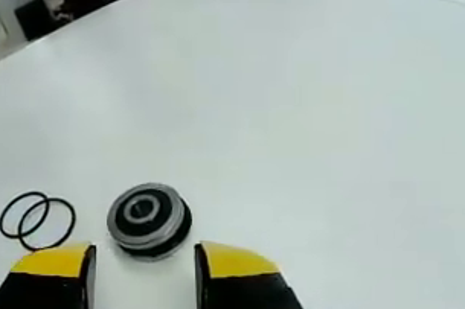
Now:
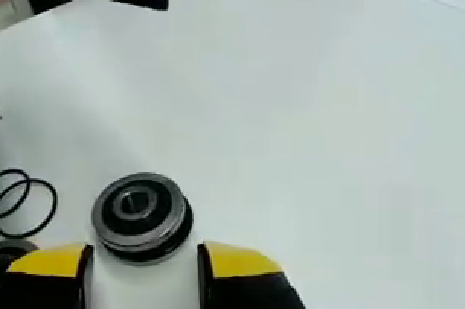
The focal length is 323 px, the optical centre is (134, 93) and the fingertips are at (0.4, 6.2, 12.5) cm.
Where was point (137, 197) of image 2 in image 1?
[143, 203]
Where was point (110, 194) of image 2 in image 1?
[121, 203]
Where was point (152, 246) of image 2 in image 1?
[158, 243]
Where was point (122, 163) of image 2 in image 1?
[127, 176]
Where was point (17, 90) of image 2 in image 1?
[20, 116]
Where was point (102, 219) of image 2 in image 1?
[116, 226]
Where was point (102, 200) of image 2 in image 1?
[115, 208]
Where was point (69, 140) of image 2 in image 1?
[75, 159]
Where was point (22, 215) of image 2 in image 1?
[45, 231]
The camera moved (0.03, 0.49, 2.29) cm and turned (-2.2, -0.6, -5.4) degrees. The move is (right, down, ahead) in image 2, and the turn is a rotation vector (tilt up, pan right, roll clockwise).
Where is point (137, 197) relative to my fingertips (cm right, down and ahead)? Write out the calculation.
Match in image 1: (143, 203)
Lens distortion: small
Corrected for the turn = (143, 203) rotated by (2.2, 0.6, 5.4) degrees = (137, 190)
Disparity in y = 190 - 197 = -7 px, too small to triangulate
Depth ≈ 13.6 cm
Right of the camera = (x - centre x) * depth / focal length = (137 - 134) * 13.6 / 323 = 0.1 cm
Down from the camera = (y - centre y) * depth / focal length = (197 - 93) * 13.6 / 323 = 4.4 cm
From the fingertips = (right, down, depth) - fingertips = (0.1, 4.4, 13.6) - (0.4, 6.2, 12.5) = (-0.3, -1.8, 1.1) cm
Between the fingers? maybe
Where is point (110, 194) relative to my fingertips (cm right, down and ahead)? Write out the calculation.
Match in image 1: (121, 203)
Lens distortion: small
Corrected for the turn = (121, 203) rotated by (2.2, 0.6, 5.4) degrees = (115, 188)
Disparity in y = 188 - 194 = -6 px, too small to triangulate
Depth ≈ 14.2 cm
Right of the camera ≈ -1.1 cm
Down from the camera ≈ 4.6 cm
From the fingertips = (right, down, depth) - fingertips = (-1.1, 4.6, 14.2) - (0.4, 6.2, 12.5) = (-1.5, -1.6, 1.7) cm
Between the fingers? no
